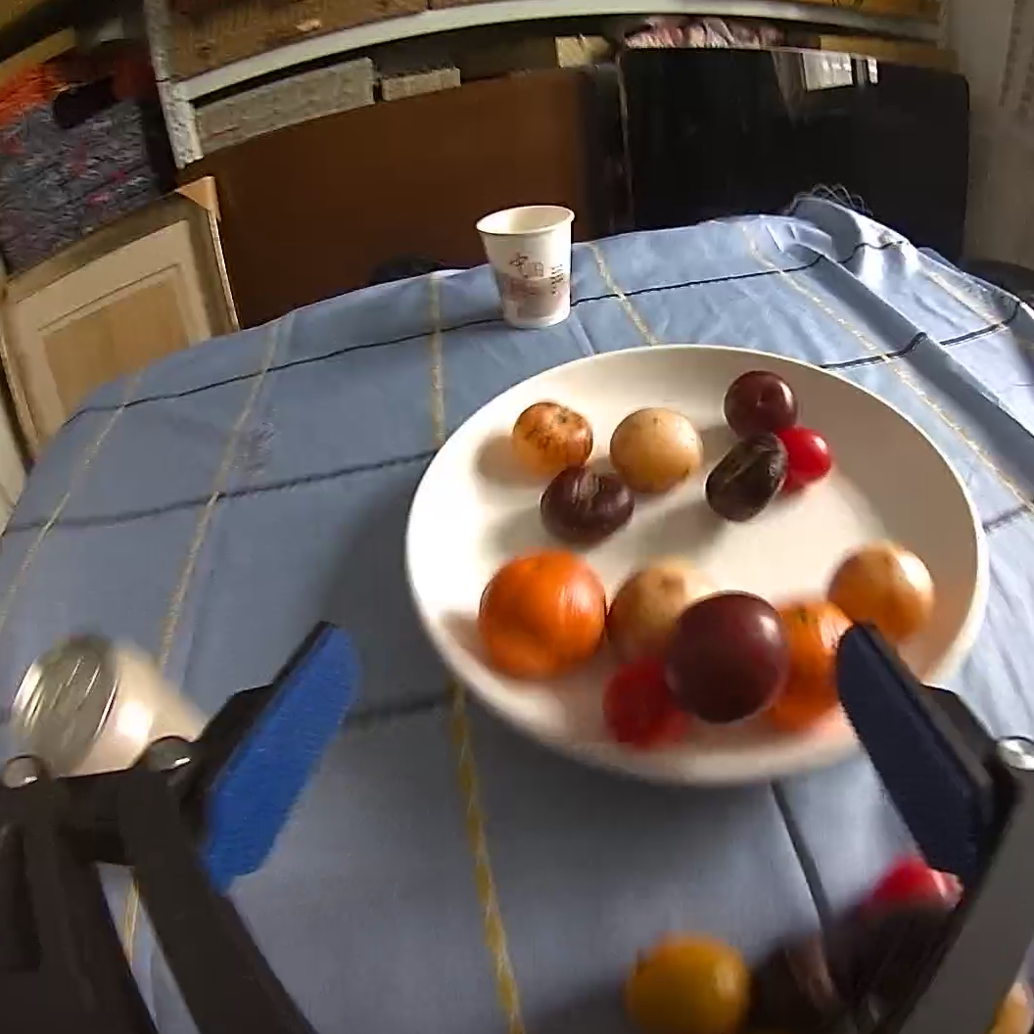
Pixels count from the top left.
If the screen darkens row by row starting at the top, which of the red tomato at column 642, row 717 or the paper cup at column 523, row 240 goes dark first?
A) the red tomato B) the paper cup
B
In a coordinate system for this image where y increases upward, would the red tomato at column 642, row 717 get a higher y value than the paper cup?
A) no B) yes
A
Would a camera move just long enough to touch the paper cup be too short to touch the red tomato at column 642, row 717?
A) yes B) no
B
